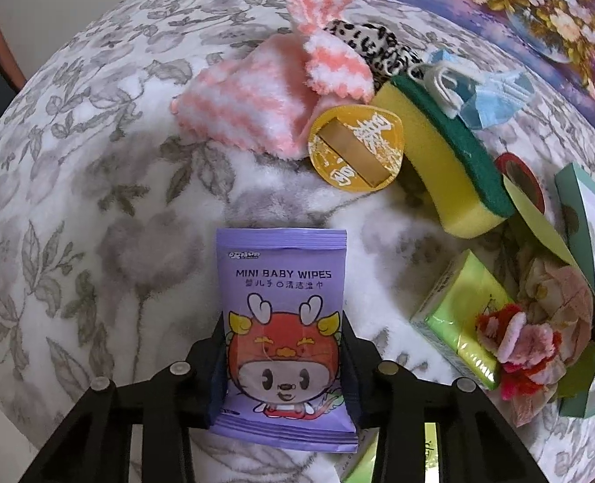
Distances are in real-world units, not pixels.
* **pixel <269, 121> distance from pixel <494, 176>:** 12.9 cm
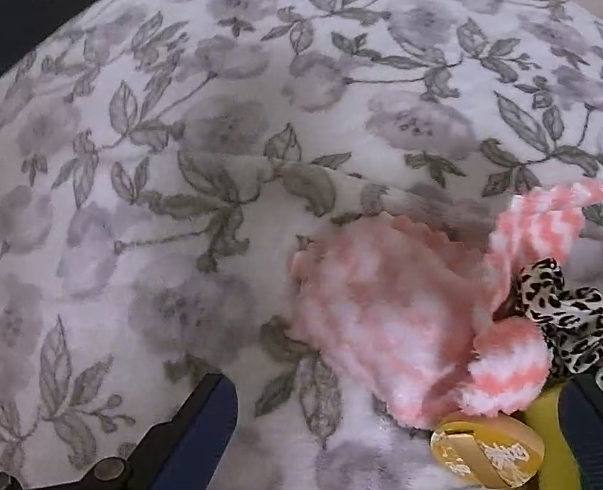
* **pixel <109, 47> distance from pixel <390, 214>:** 30.4 cm
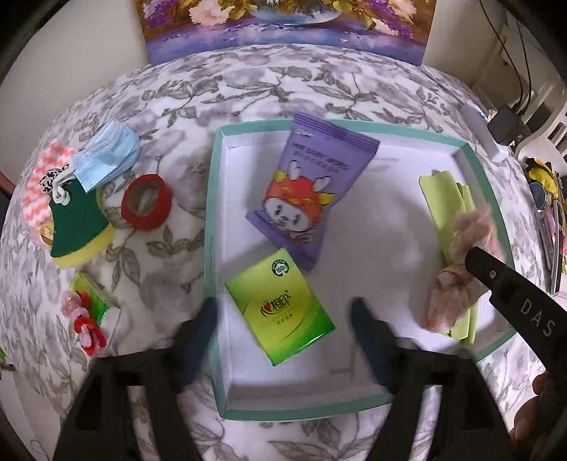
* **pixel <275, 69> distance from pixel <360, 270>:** 28.8 cm
